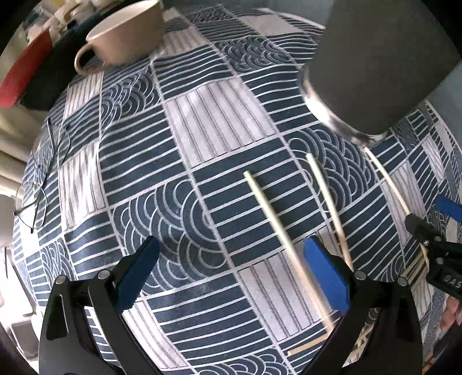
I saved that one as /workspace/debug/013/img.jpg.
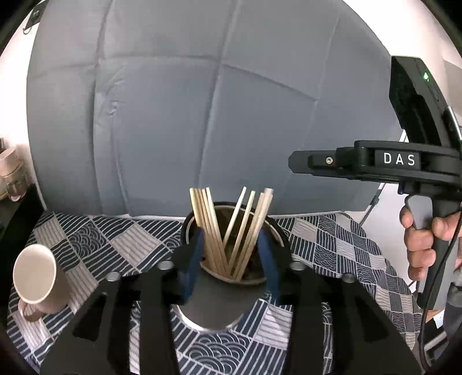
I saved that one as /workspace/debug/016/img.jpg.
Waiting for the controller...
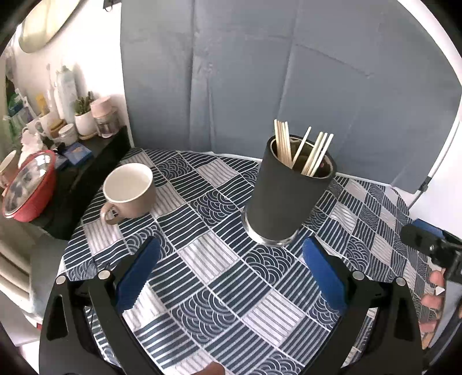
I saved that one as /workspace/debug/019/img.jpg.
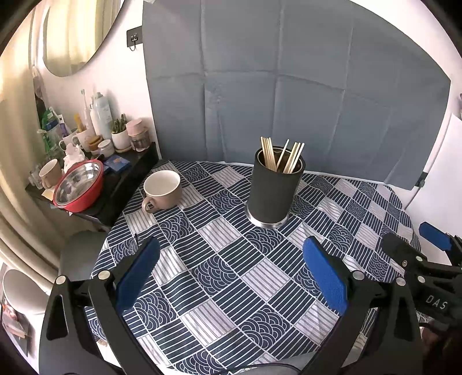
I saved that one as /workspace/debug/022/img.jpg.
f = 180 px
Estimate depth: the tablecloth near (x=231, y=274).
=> It's about 33.2 centimetres away.
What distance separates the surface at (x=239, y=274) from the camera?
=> The depth is 33.3 centimetres.
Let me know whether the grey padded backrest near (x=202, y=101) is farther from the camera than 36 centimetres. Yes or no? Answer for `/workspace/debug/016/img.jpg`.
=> No
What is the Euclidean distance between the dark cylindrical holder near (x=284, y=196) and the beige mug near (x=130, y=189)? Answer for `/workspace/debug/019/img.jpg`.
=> 27.5 centimetres
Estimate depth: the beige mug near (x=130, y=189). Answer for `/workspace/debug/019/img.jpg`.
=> The depth is 30.4 centimetres.
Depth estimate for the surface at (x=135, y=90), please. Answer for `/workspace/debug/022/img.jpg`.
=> Maybe 45.6 centimetres.
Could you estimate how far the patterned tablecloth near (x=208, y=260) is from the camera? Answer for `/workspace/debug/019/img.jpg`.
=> I'd say 27.2 centimetres.
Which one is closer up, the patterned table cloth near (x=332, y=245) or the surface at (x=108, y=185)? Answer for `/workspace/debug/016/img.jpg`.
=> Should be the surface at (x=108, y=185).
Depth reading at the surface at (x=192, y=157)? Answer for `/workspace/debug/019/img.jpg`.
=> About 44.8 centimetres from the camera.
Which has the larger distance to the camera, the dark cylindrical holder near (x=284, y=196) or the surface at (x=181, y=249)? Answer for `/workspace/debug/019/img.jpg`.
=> The more distant is the surface at (x=181, y=249).
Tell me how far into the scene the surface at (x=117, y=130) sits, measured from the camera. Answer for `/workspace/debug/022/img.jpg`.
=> 50.3 centimetres or so.
